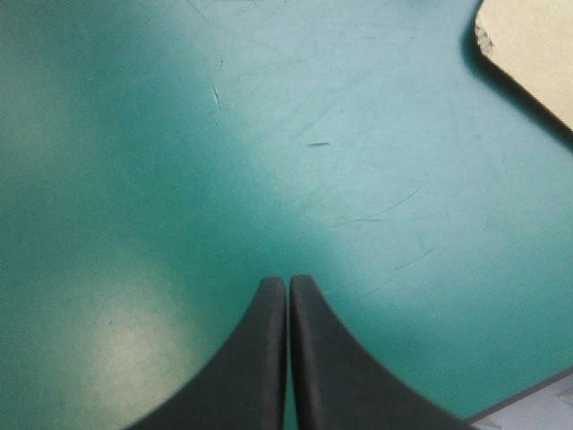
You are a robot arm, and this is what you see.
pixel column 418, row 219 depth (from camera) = 189 mm
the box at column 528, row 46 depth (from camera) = 192 mm
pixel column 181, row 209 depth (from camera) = 197 mm
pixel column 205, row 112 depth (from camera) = 202 mm
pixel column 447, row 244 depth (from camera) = 187 mm
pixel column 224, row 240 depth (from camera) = 194 mm
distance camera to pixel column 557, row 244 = 184 mm
